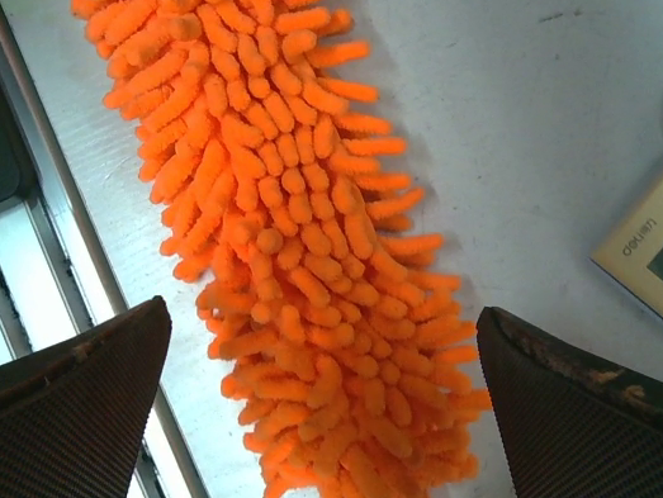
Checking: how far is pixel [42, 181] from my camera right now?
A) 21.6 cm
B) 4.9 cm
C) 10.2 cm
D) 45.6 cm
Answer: A
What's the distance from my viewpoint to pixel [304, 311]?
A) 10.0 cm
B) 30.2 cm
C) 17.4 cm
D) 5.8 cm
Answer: C
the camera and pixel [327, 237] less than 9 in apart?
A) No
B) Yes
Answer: B
